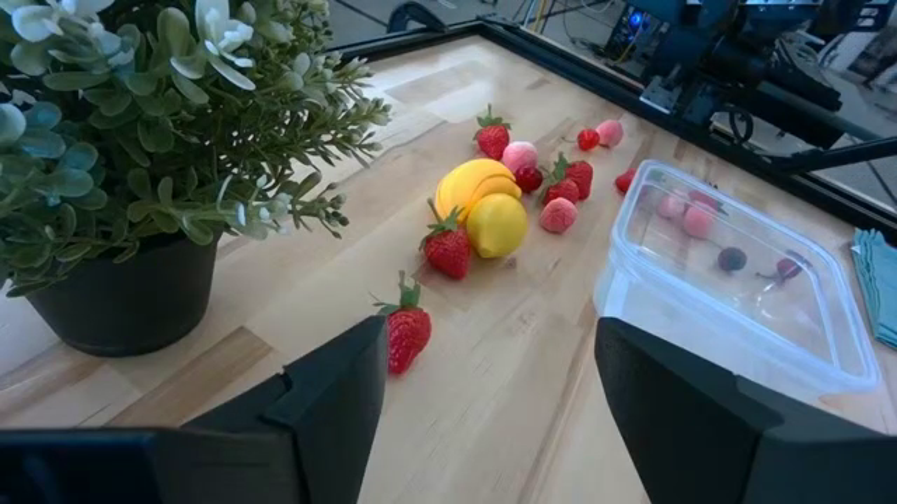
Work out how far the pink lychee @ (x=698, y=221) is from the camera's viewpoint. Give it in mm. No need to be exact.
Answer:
374 millimeters
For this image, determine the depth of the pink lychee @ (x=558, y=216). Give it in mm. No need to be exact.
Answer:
343 millimeters
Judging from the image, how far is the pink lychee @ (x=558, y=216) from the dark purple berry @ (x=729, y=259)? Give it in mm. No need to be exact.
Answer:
147 millimeters
